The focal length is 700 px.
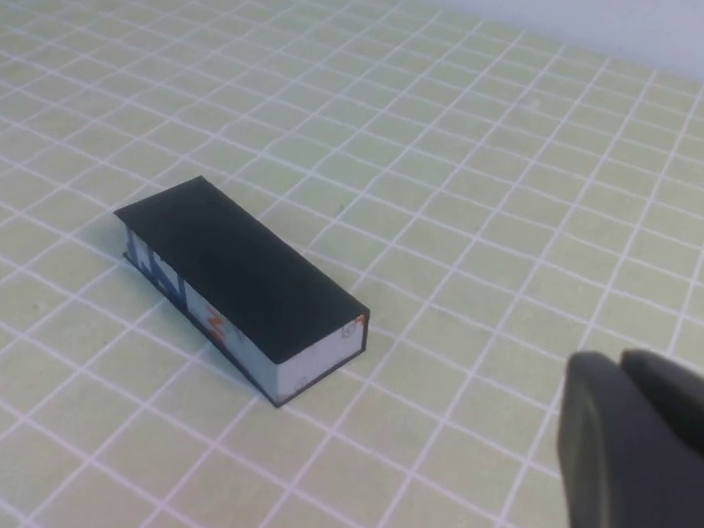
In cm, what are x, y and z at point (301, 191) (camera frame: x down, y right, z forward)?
(-5.9, -4.1, 56.9)

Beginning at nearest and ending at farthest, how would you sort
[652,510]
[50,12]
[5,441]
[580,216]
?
1. [652,510]
2. [5,441]
3. [580,216]
4. [50,12]

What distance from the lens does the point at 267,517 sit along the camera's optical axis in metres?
0.359

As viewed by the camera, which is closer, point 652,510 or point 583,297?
point 652,510

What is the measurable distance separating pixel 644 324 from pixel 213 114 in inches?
16.16

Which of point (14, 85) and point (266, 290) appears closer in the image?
point (266, 290)

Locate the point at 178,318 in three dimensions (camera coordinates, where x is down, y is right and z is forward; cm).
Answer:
(3.6, -11.4, 46.0)

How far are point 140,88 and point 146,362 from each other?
34.5cm

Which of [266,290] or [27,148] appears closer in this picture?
[266,290]

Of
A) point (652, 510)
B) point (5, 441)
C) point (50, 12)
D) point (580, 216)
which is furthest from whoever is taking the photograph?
point (50, 12)

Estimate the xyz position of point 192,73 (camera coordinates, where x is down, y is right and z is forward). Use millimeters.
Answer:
(-190, -159, 704)

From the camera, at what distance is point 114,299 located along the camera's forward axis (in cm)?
47.1

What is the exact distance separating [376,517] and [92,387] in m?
0.186

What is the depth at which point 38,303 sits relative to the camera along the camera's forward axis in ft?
1.533

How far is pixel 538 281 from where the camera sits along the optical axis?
0.500 metres

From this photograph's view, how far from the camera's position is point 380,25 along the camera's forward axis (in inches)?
31.42

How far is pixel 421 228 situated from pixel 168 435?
248mm

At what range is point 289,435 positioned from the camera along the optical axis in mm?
396

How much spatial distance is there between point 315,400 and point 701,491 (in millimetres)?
359

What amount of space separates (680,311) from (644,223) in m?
0.095

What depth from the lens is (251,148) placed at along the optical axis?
610 mm

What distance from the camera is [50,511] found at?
35.8cm

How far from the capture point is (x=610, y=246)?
20.89 inches
